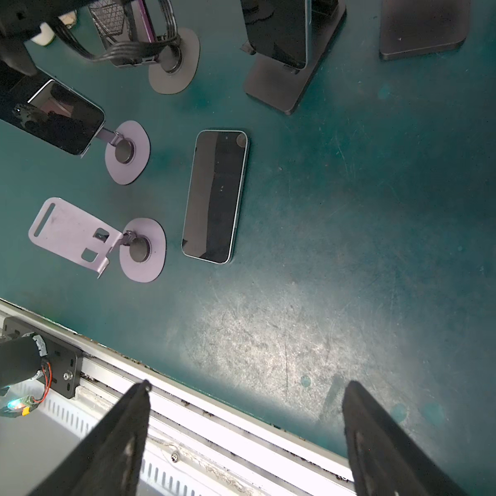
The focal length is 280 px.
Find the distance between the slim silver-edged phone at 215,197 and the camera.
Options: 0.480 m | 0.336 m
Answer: 0.336 m
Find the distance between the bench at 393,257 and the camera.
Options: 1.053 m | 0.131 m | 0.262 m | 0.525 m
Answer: 0.262 m
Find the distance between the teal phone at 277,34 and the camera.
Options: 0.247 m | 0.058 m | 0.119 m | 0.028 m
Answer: 0.247 m
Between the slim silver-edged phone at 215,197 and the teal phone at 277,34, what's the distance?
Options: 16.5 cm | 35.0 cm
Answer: 16.5 cm
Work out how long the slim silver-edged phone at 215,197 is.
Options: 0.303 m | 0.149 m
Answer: 0.149 m
